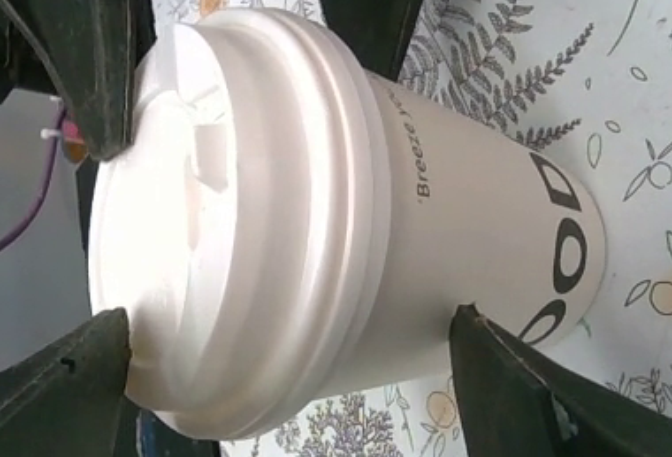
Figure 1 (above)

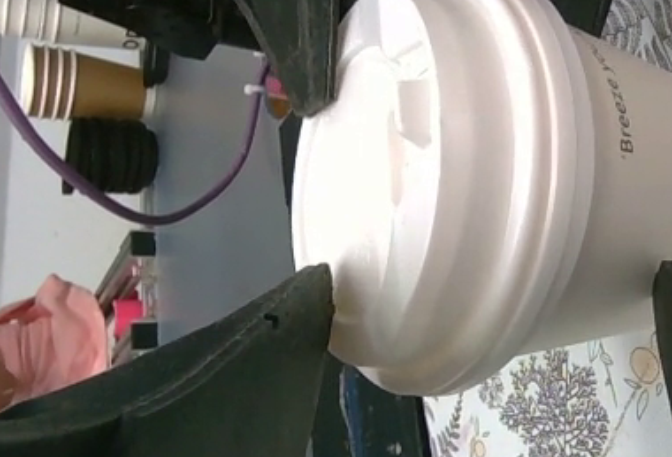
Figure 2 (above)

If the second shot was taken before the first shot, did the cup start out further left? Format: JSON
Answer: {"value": "no"}
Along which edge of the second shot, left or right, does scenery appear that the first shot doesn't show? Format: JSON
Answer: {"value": "left"}
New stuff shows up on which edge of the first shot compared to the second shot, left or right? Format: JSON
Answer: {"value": "right"}
